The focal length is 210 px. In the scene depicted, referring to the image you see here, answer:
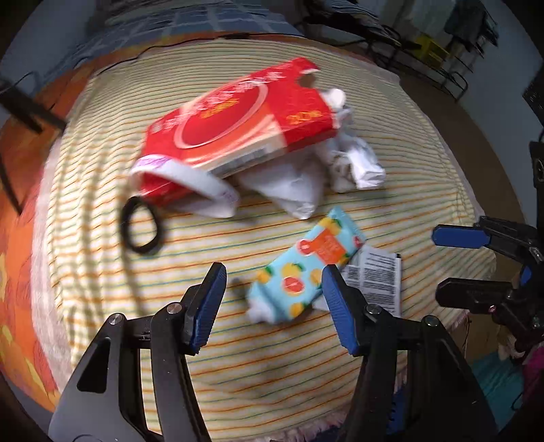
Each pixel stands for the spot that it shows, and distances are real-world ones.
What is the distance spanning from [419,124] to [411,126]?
0.038 meters

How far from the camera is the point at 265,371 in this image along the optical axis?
0.107 m

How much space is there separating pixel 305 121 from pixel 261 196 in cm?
6.4

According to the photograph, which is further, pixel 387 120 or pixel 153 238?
pixel 387 120

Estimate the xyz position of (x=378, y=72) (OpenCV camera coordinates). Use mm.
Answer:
(231, -310, 333)

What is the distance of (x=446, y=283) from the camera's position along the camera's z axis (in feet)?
0.247

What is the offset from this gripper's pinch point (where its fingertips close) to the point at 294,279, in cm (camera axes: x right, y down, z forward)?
(1.4, 0.5, -0.6)

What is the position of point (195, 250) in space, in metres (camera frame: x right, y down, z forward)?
(-0.050, 0.023, 0.129)

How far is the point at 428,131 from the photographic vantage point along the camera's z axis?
0.914 ft

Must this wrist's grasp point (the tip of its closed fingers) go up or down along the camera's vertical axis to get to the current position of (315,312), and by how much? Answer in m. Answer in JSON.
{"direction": "down", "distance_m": 0.031}

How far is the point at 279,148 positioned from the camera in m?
0.116

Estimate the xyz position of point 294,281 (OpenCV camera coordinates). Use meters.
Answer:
(0.014, 0.041, 0.124)

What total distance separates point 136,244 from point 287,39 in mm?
480

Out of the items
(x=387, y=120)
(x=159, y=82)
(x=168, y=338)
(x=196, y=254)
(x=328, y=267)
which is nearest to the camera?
(x=168, y=338)

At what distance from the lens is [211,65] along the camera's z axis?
0.703 ft

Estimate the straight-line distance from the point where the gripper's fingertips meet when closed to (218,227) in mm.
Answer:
46

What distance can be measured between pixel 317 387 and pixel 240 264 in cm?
10.5

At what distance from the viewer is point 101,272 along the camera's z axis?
104mm

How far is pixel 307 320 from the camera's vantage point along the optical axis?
125mm

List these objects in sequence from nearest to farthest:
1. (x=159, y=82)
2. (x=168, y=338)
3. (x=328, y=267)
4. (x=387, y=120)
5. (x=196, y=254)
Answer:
(x=168, y=338), (x=328, y=267), (x=196, y=254), (x=159, y=82), (x=387, y=120)

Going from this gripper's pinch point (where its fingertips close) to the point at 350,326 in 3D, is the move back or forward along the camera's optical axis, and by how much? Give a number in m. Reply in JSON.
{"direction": "back", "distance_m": 0.064}

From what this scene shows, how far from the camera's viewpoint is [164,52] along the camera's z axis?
0.707 feet

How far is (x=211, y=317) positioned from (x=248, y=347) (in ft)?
0.155

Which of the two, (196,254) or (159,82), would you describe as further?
(159,82)

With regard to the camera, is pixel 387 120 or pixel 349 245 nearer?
pixel 349 245

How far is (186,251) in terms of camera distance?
12.8cm
